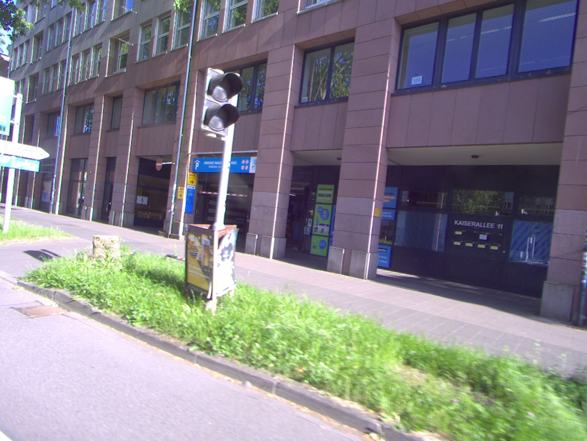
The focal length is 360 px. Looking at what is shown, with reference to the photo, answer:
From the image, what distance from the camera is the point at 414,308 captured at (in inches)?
280

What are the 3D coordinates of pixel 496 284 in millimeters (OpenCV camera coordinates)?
(6190, 1873, 10637)

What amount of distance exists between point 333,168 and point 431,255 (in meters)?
5.27

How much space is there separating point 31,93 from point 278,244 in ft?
103

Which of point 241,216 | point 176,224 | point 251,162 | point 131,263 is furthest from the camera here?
point 241,216

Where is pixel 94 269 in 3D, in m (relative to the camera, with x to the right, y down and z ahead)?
(-2.97, 0.72, 5.60)

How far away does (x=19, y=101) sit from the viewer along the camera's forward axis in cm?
3386

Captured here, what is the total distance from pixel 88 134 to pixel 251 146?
15728 mm

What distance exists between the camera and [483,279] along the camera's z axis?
428 inches

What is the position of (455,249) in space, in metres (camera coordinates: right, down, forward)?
(5.28, 0.92, 11.50)

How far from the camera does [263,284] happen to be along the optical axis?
26.8ft

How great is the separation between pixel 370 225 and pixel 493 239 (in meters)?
4.00

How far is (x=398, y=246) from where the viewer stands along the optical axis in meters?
12.8

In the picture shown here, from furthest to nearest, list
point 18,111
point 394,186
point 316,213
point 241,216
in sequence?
point 18,111
point 241,216
point 316,213
point 394,186

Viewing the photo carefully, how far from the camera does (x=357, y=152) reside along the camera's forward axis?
10736 millimetres

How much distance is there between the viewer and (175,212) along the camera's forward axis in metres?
16.7

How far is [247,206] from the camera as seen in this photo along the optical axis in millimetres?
20228

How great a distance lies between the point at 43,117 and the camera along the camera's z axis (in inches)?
1181

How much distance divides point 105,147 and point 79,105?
5216 millimetres

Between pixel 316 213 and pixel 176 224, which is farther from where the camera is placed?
pixel 176 224

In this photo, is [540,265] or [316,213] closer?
[540,265]

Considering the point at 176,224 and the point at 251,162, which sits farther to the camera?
the point at 176,224

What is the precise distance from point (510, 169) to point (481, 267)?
9.81ft
